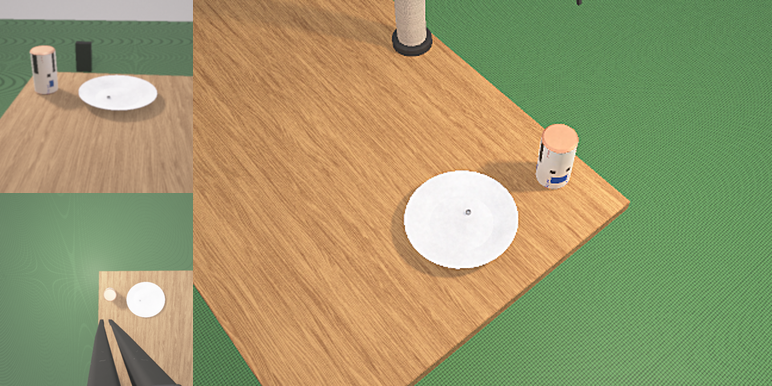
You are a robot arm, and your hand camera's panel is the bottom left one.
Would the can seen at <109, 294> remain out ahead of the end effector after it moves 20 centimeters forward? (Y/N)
Y
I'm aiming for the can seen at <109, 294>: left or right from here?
right
